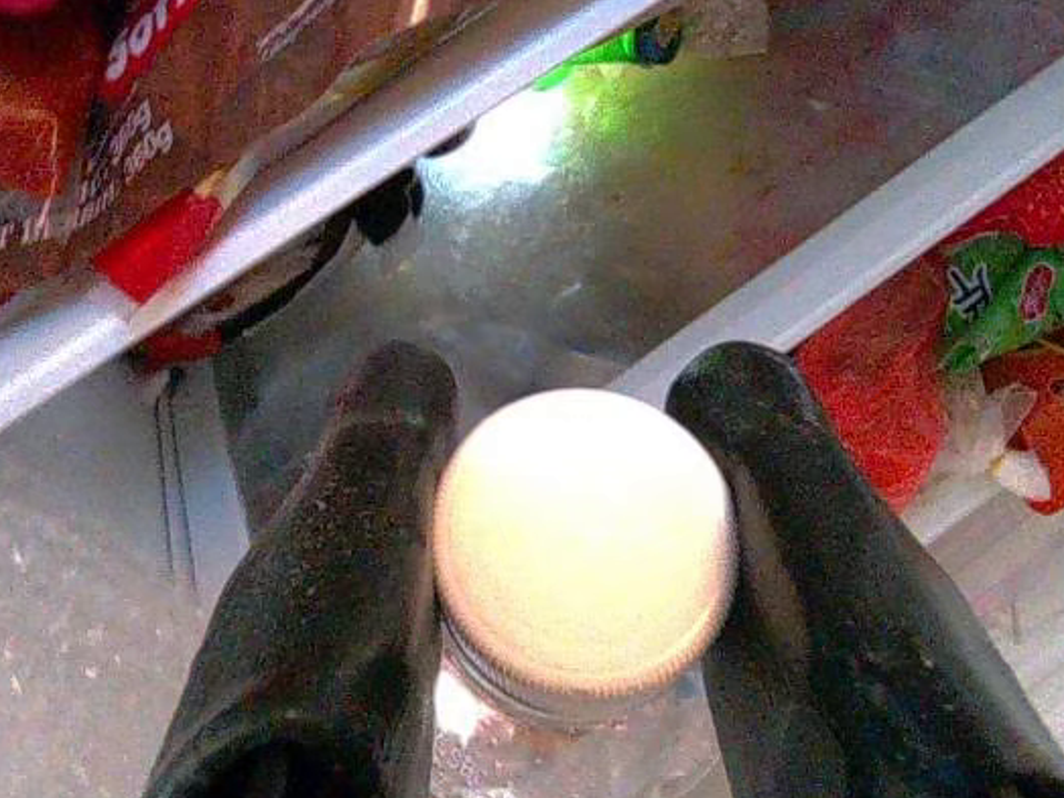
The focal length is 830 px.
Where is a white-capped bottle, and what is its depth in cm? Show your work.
Location: (583, 545)
Endpoints: (445, 614), (725, 614)
Size in pixels = 725 - 445 = 280 px
Actual size: about 2.5 cm
Distance from the camera = focal length * actual size / size in pixels = 830 * 2.5 / 280 = 7.4 cm
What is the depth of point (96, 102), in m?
0.16
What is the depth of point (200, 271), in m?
0.15
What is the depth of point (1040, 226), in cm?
31.7
